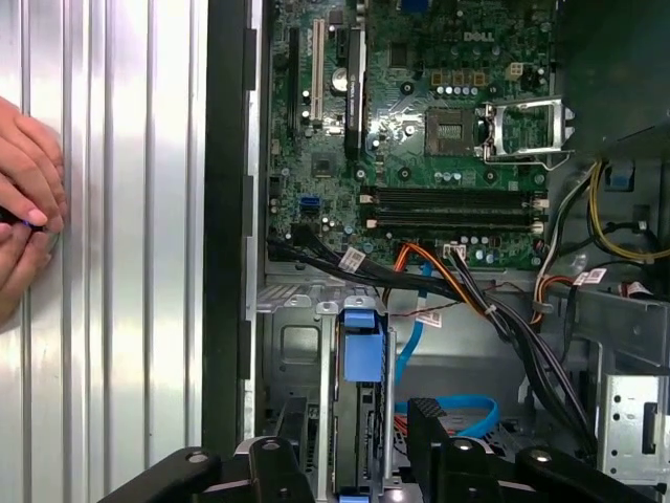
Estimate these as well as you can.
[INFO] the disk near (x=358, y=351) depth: 9.1 in
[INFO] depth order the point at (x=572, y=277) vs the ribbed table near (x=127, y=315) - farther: the ribbed table near (x=127, y=315)
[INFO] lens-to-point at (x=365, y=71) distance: 11.7 in
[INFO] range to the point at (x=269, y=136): 14.6 in
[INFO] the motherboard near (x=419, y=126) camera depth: 14.4 in
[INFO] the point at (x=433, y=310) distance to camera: 13.0 in
